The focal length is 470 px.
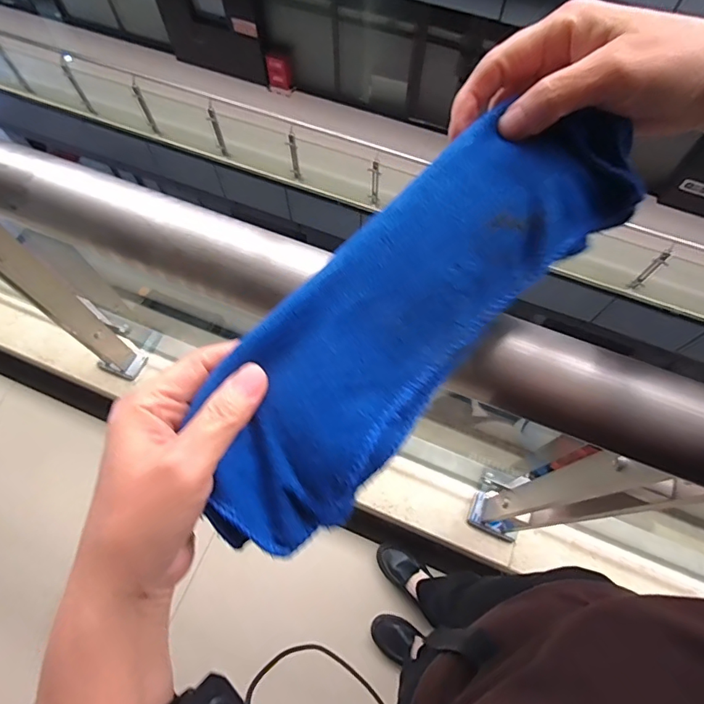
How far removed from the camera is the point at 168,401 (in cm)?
22.8

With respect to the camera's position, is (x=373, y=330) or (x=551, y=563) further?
(x=551, y=563)

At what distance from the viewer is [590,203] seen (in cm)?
24.7

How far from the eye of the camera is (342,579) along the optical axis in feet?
3.97

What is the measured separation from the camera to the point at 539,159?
0.24 meters

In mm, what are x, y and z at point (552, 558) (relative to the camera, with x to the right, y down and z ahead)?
(486, 501, 1140)

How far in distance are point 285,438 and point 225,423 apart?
0.03 m

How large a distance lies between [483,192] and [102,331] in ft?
3.91

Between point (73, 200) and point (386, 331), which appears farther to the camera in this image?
point (73, 200)

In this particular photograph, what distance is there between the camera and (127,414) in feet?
0.71

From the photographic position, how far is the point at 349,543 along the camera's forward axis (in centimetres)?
125.0

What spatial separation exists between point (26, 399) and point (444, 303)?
1596 millimetres

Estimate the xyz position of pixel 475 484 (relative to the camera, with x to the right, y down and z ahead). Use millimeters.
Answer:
(314, 336, 1193)

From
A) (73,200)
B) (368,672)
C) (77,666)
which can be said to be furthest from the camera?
(368,672)

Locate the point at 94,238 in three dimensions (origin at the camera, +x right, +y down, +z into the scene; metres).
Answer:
(-0.197, -0.086, 0.358)

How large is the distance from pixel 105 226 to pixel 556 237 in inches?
12.22

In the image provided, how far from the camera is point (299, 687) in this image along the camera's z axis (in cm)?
109.1

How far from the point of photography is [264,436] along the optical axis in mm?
229

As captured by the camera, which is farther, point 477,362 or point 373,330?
point 477,362

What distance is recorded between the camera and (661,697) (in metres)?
0.21

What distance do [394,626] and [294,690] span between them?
0.27m

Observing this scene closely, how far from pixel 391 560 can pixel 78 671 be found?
110.1 centimetres

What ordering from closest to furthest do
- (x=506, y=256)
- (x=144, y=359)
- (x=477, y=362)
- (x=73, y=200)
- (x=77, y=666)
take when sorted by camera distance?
(x=77, y=666) → (x=506, y=256) → (x=477, y=362) → (x=73, y=200) → (x=144, y=359)
